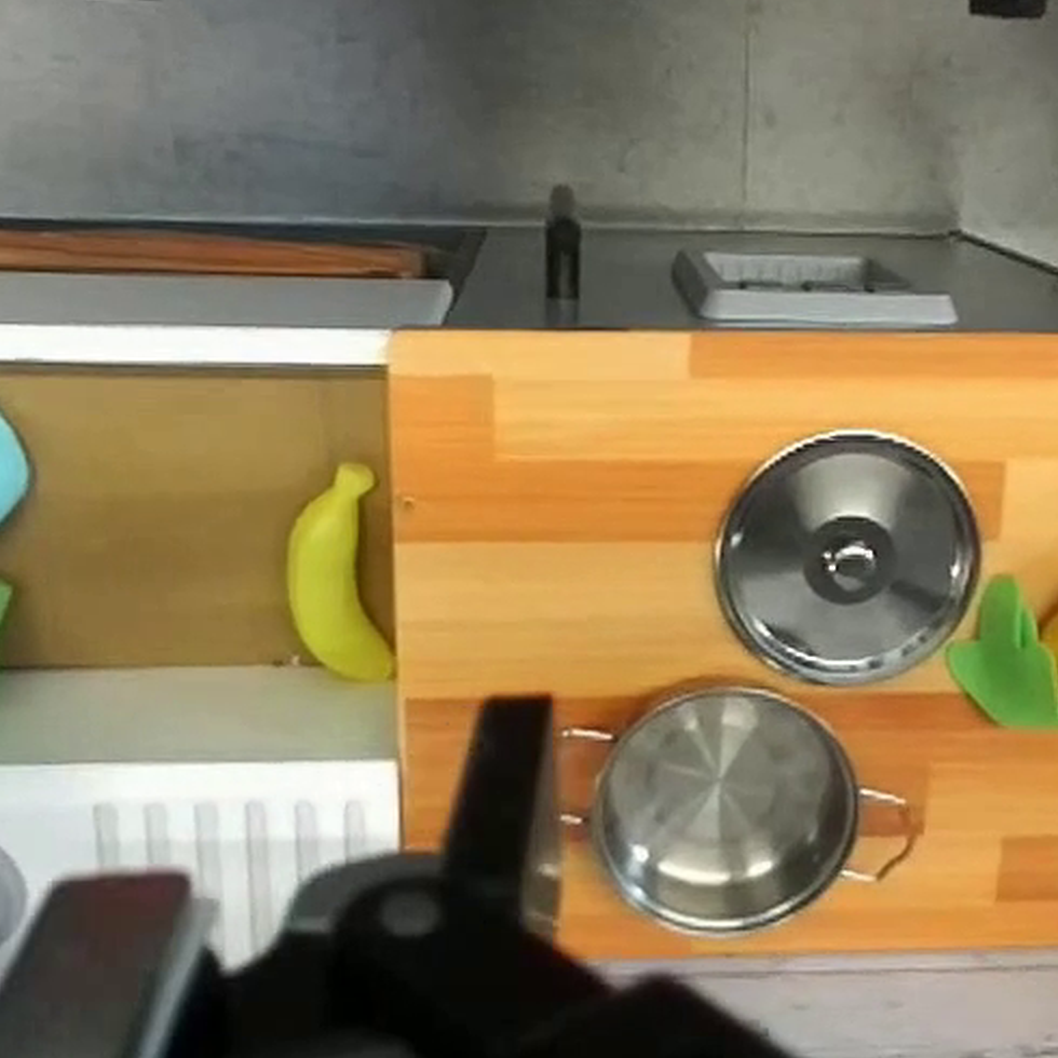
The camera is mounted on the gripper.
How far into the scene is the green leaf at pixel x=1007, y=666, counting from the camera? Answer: roughly 0.591 m
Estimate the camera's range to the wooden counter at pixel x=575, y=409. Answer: roughly 0.562 m
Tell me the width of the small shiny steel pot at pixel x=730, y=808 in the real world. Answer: roughly 0.101 m
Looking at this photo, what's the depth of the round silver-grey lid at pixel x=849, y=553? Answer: roughly 0.583 m
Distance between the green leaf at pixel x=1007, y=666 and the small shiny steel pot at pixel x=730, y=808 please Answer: roughly 0.118 m
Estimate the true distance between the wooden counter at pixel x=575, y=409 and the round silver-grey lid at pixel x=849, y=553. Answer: roughly 0.113 m
